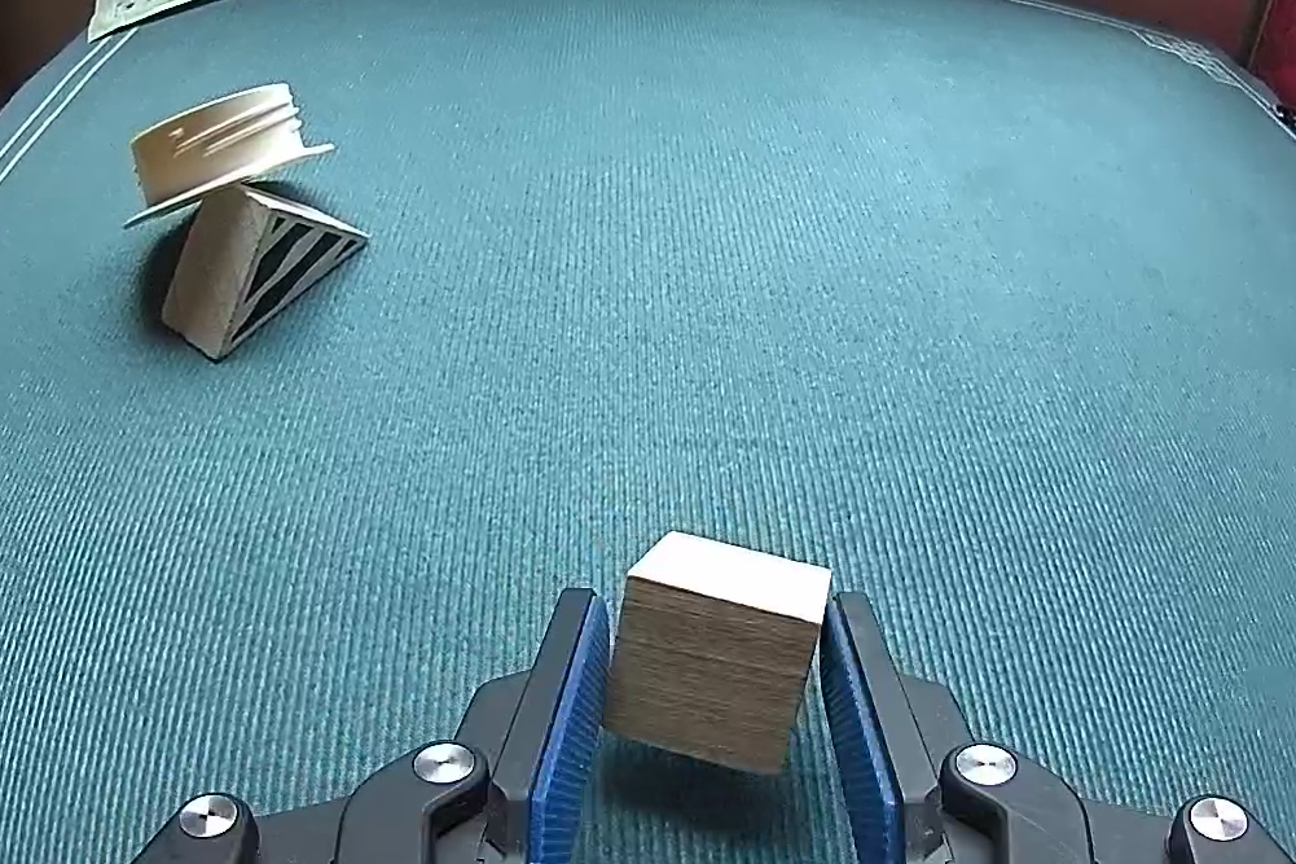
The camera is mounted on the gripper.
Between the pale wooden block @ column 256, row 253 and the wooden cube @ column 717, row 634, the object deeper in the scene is the pale wooden block.
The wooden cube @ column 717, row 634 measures 0.030 meters across.
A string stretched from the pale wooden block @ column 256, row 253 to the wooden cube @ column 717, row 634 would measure 0.142 meters.
